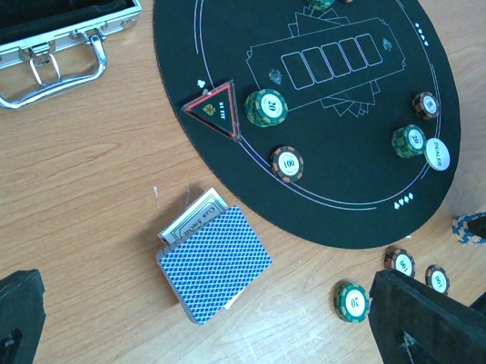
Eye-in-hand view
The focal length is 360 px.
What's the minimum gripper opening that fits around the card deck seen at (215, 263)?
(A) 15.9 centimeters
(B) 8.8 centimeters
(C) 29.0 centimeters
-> (B) 8.8 centimeters
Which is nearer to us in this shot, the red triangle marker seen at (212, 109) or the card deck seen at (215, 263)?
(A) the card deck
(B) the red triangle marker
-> (A) the card deck
